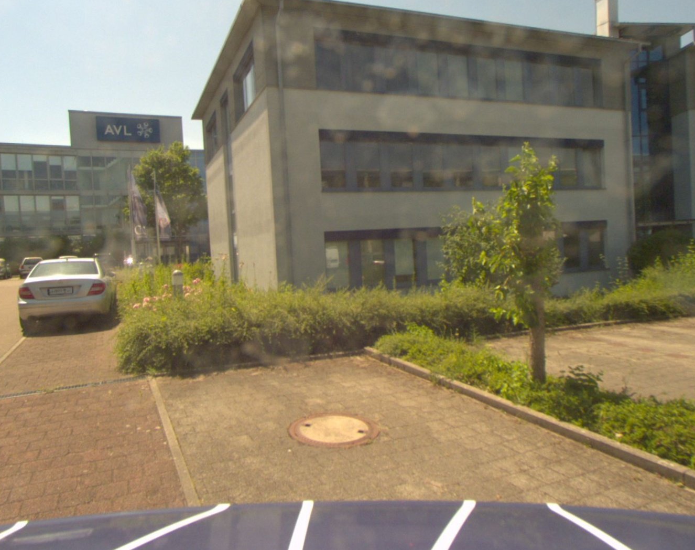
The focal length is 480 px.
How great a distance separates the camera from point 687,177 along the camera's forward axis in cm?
2138

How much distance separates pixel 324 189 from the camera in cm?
1519

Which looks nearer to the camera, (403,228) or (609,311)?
(609,311)

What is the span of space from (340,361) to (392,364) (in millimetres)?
913

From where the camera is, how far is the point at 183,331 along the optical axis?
614 centimetres

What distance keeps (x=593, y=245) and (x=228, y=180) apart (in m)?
15.5

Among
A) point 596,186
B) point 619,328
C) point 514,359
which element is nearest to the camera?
point 514,359

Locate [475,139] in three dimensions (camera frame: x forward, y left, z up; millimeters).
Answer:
(17225, -4408, 4785)

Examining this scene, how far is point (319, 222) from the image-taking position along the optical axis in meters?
14.8

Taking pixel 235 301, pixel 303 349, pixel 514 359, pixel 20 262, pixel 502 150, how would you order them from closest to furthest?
pixel 303 349 → pixel 514 359 → pixel 235 301 → pixel 502 150 → pixel 20 262

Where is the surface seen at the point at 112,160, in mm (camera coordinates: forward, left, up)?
(42959, 22360, 10722)

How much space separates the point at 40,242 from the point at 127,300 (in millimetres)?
32764

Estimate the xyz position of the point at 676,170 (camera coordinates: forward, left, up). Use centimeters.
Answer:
(2199, -1418, 457)

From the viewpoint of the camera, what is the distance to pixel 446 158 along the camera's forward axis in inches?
666

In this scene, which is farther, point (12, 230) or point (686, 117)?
point (12, 230)

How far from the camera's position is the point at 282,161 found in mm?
14249

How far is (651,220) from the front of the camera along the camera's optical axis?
72.3 feet

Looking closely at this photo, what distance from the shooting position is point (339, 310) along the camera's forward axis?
301 inches

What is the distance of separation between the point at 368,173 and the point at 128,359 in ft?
37.3

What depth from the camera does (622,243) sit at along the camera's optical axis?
66.7ft

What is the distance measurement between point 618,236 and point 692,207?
154 inches

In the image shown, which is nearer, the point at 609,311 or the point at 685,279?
the point at 609,311

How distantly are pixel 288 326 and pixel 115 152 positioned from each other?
4358cm
